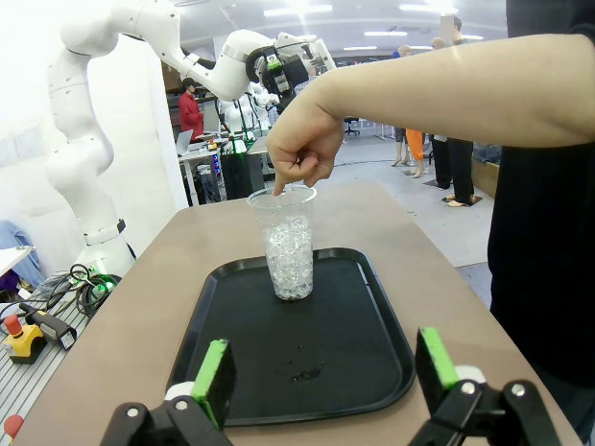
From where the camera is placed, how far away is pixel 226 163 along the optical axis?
308.2 cm

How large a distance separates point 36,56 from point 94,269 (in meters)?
1.776

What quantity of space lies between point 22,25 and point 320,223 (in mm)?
2322

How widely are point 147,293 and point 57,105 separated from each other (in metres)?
0.526

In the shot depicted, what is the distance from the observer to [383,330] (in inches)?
14.94

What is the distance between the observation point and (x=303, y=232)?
0.441m

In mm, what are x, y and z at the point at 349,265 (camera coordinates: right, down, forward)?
(80, 65, 530)

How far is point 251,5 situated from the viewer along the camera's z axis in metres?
4.245

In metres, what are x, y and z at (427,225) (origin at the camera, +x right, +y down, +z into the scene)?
(1.121, 0.021, 2.881)

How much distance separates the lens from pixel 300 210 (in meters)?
0.435

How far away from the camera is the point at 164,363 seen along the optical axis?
0.375 metres

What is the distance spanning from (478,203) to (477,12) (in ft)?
11.966

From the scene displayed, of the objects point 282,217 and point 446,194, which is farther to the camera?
point 446,194

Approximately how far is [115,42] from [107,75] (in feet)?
3.782

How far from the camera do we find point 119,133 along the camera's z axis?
176.8cm

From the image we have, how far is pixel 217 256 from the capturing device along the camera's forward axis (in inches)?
25.83

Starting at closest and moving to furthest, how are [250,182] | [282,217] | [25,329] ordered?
[282,217] → [25,329] → [250,182]

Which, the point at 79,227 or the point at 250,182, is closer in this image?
the point at 79,227

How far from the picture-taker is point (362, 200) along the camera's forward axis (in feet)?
2.764

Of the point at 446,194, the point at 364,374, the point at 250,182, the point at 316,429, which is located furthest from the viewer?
the point at 446,194

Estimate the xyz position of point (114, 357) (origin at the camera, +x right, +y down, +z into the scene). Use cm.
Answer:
(-23.8, 17.4, 39.0)

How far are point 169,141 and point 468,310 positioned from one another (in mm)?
1931

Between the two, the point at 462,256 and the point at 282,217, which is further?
the point at 462,256
